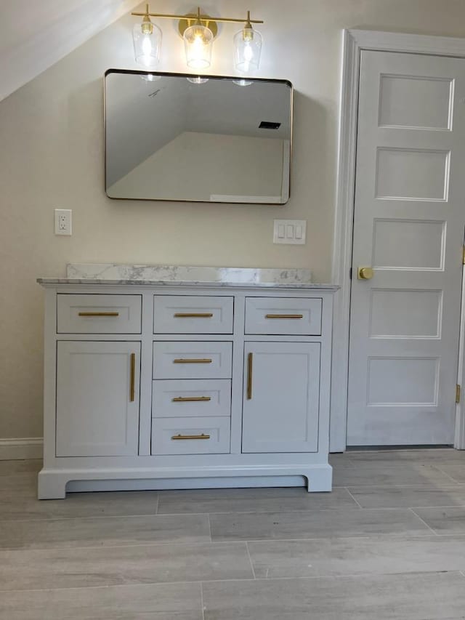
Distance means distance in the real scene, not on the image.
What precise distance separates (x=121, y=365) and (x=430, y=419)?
1619mm

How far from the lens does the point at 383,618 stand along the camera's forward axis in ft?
3.95

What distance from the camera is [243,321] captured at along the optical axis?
187 cm

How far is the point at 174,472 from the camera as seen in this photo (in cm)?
186

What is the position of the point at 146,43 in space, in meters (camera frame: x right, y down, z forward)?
(-0.38, -1.17, 2.09)

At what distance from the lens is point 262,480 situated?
1.95 meters

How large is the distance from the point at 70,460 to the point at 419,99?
89.9 inches

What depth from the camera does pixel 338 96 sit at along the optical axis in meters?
2.28

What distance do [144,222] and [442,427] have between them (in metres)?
1.83

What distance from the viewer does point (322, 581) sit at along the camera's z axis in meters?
1.34

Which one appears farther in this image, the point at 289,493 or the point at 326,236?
the point at 326,236

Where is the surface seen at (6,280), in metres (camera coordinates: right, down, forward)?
(-1.03, -0.13, 2.18)

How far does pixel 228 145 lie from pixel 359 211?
2.32ft

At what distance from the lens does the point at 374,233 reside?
92.7 inches

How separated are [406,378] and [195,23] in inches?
76.8

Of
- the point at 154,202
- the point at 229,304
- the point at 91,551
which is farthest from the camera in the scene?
the point at 154,202

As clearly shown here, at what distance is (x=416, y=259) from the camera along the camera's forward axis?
240cm

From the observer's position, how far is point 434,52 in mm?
2314

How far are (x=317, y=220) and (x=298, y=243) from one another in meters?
0.14

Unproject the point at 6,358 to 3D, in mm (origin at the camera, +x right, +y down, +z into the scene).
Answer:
(-1044, 225, 2203)

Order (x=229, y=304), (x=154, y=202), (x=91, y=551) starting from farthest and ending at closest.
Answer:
(x=154, y=202)
(x=229, y=304)
(x=91, y=551)

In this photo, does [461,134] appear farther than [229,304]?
Yes

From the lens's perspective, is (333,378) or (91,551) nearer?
(91,551)
